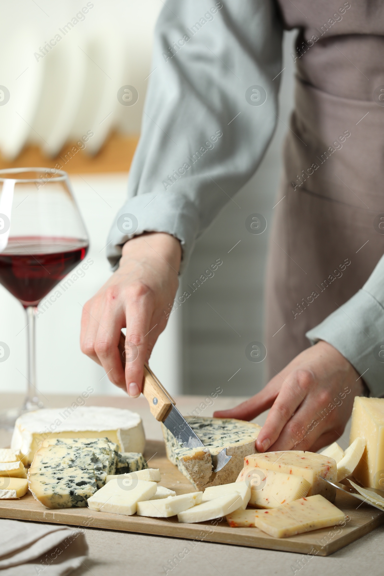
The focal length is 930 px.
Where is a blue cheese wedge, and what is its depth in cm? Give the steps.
Pixel: (213, 445)
Endpoints: (173, 463), (261, 428)
Span in pixels = √((261 - 173)² + (463 - 428)²) = 95 px
True span ≈ 9.1 cm
Distance from the camera = focal length · true span / span in pixels = 930 · 9.1 / 95 = 89.1 cm
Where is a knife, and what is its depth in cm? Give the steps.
Pixel: (170, 412)
Endpoints: (119, 340), (218, 471)
Span in pixels = √((218 - 119)² + (471 - 340)²) = 164 px
True span ≈ 15.8 cm
Distance from the camera = focal length · true span / span in pixels = 930 · 15.8 / 164 = 89.6 cm
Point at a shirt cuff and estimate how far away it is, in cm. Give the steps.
Pixel: (154, 220)
Endpoints: (109, 232), (197, 213)
Span in pixels = √((197 - 109)² + (232 - 213)²) = 90 px
True span ≈ 9.8 cm
Distance from the camera = focal length · true span / span in pixels = 930 · 9.8 / 90 = 101.3 cm
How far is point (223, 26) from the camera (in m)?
1.130
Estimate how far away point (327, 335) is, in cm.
94.4
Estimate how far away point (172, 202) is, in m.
1.014
